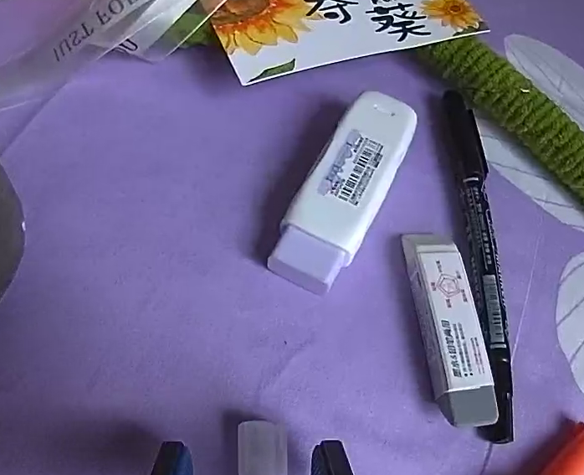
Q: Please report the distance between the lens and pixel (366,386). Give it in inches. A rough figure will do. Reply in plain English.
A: Pixel (366,386) has a depth from the camera of 6 inches.
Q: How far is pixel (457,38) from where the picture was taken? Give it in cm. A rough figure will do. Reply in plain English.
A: The distance from the camera to pixel (457,38) is 20 centimetres.
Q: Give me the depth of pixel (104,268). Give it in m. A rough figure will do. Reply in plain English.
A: In this image, the depth of pixel (104,268) is roughly 0.15 metres.
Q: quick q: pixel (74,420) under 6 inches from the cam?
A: yes
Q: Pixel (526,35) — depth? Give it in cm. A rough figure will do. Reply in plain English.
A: The range from the camera to pixel (526,35) is 26 centimetres.
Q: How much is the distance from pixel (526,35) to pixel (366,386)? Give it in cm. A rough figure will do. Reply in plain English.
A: The segment joining pixel (526,35) and pixel (366,386) has a length of 23 centimetres.
